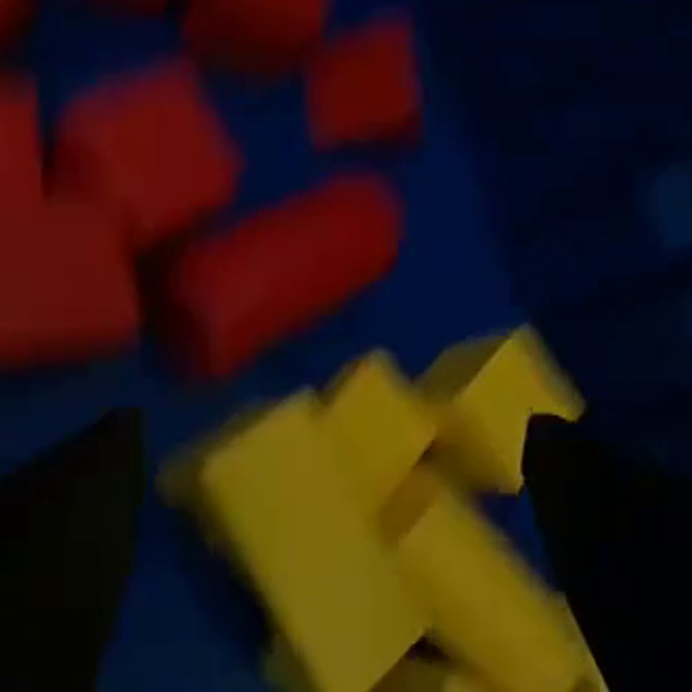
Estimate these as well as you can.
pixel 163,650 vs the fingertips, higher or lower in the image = lower
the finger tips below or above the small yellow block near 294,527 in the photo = above
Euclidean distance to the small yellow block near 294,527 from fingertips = 4 cm
